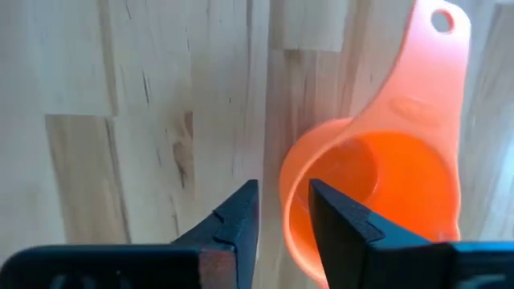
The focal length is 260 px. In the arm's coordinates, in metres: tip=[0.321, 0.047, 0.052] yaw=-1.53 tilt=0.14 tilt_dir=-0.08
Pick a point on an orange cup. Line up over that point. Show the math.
Orange cup: at (377, 181)
Going straight down, the gripper lands at: (284, 179)
Error right in the image ~ 0.067 m
Error up in the image ~ -0.019 m
Image right, in the arm's axes = (cos(yaw), sin(yaw)) = (cos(-1.53), sin(-1.53)) = (0.041, -0.999)
Image up, in the arm's axes = (-sin(yaw), cos(yaw)) = (0.999, 0.041)
Move = error right * image right + error up * image up = 0.067 * (0.041, -0.999) + (-0.019) * (0.999, 0.041) = (-0.016, -0.068) m
Goal = tip + move = (0.321, 0.047) + (-0.016, -0.068) = (0.305, -0.021) m
Distance to move = sqrt((-0.016)**2 + (-0.068)**2) = 0.070 m
Lined up before the move (within 0.02 m)? 0.070 >= 0.02, so no
